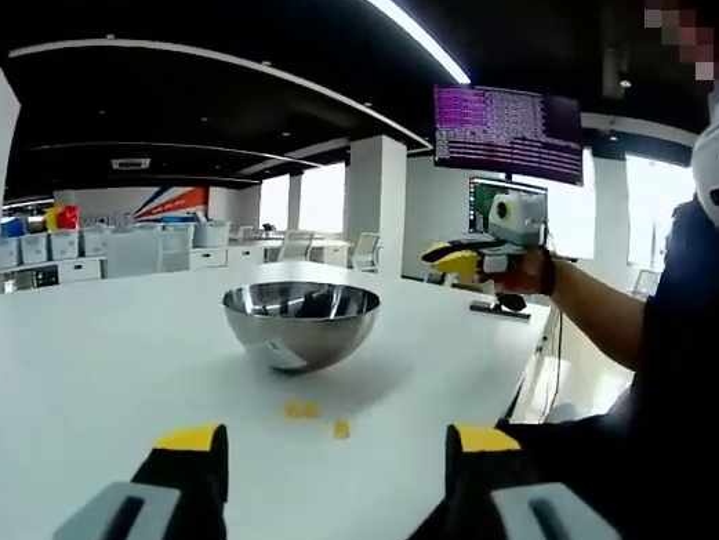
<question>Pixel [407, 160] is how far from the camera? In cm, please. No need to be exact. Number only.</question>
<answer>526</answer>
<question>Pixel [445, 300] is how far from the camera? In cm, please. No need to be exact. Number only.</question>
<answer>80</answer>
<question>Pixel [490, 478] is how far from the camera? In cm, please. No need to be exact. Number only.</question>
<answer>6</answer>
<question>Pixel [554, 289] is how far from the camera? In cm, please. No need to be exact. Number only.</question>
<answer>38</answer>
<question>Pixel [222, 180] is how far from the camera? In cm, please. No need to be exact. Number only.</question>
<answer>594</answer>
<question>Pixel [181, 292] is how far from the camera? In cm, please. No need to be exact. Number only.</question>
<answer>70</answer>
